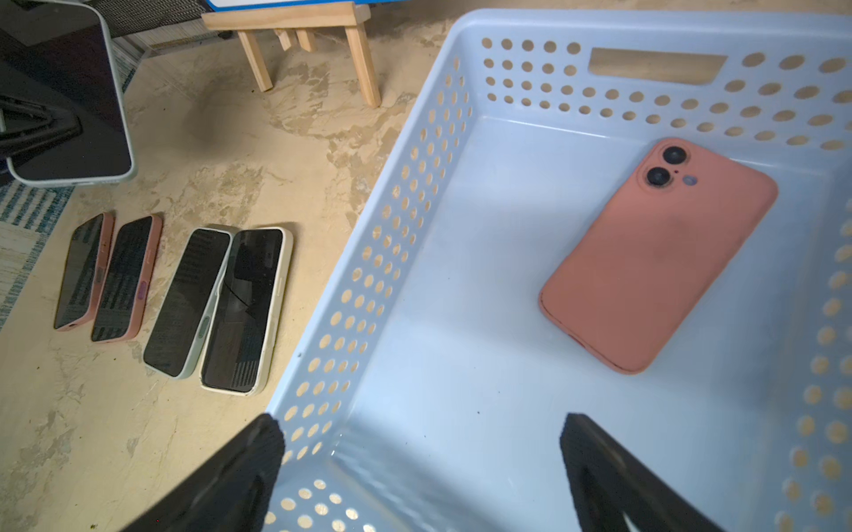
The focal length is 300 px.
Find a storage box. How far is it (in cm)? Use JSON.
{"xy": [530, 83], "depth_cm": 23.1}
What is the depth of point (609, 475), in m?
0.073
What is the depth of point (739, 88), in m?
0.173
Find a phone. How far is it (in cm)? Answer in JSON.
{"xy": [654, 257], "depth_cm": 19.8}
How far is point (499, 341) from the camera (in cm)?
22.0
